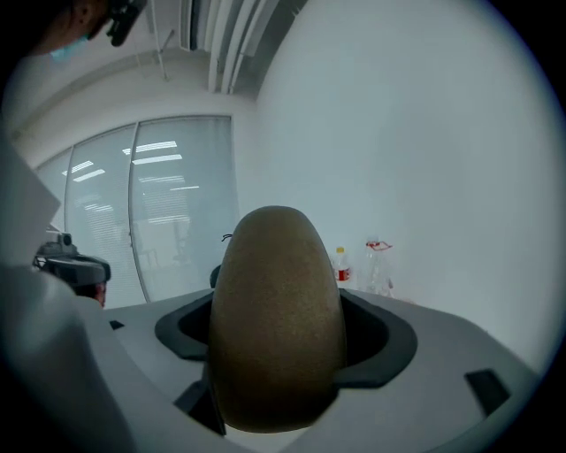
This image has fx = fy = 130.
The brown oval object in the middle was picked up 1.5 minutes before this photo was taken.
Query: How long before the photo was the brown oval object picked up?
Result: 1.5 minutes
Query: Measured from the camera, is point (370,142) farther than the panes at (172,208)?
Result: no
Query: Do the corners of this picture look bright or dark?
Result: Dark, nearly black
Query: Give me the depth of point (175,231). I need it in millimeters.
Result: 1063 millimetres.
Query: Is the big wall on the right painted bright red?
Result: No, it's pale white-grey
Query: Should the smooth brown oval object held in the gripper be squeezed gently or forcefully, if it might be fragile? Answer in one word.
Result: Gently
